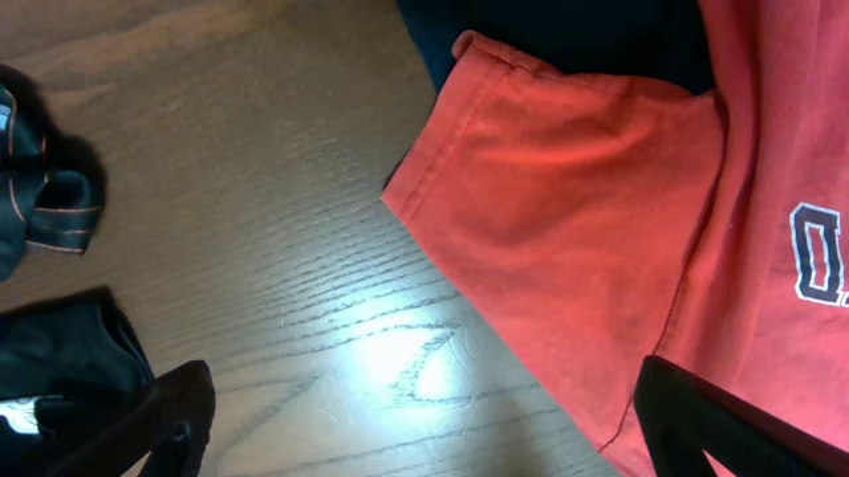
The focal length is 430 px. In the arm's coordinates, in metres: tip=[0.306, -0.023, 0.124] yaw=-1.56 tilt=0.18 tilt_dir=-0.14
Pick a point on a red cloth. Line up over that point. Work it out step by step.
Red cloth: pixel (600, 194)
Spot straight below the gripper: (415, 240)
Error right in the image ≈ 0.080 m
Error up in the image ≈ 0.029 m
Image right, in the arm's axes = (cos(yaw), sin(yaw)) = (cos(-1.56), sin(-1.56)) = (0.011, -1.000)
Image up, in the arm's axes = (-sin(yaw), cos(yaw)) = (1.000, 0.011)
Move = error right × image right + error up × image up = 0.080 × (0.011, -1.000) + 0.029 × (1.000, 0.011) = (0.030, -0.080) m
New position = tip + move = (0.306, -0.023) + (0.030, -0.080) = (0.336, -0.103) m
Length of the move = √(0.030² + (-0.080)²) = 0.085 m
Already lined up (within 0.02 m)? 0.085 ≥ 0.02, so no
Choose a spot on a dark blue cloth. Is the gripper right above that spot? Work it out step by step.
Dark blue cloth: pixel (614, 37)
Spot straight below the gripper: (415, 240)
Error right in the image ≈ 0.090 m
Error up in the image ≈ 0.097 m
Image right, in the arm's axes = (cos(yaw), sin(yaw)) = (cos(-1.56), sin(-1.56)) = (0.011, -1.000)
Image up, in the arm's axes = (-sin(yaw), cos(yaw)) = (1.000, 0.011)
Move = error right × image right + error up × image up = 0.090 × (0.011, -1.000) + 0.097 × (1.000, 0.011) = (0.098, -0.089) m
New position = tip + move = (0.306, -0.023) + (0.098, -0.089) = (0.404, -0.112) m
Length of the move = √(0.098² + (-0.089)²) = 0.132 m
Lined up (within 0.02 m)? 0.132 ≥ 0.02, so no
